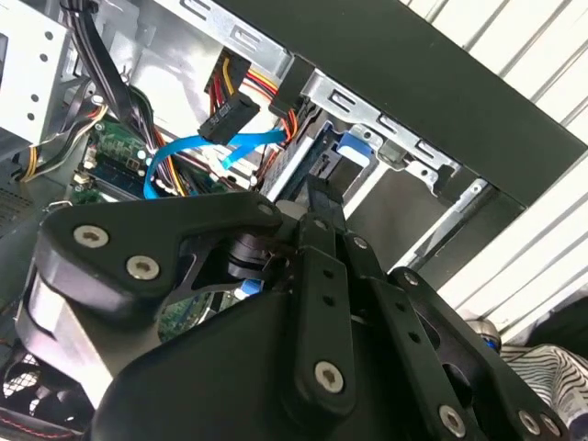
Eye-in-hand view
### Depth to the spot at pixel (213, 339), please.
about 68 mm

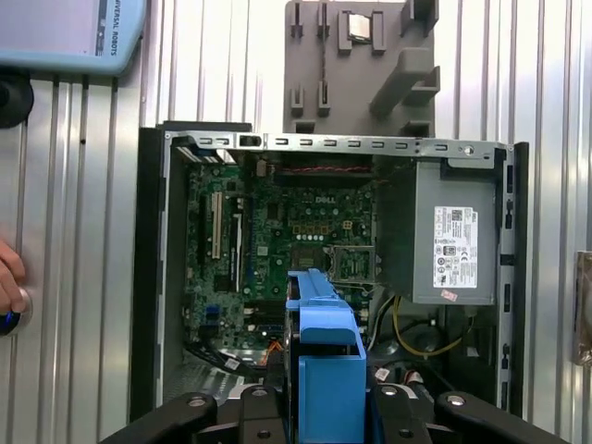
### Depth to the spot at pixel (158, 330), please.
about 331 mm

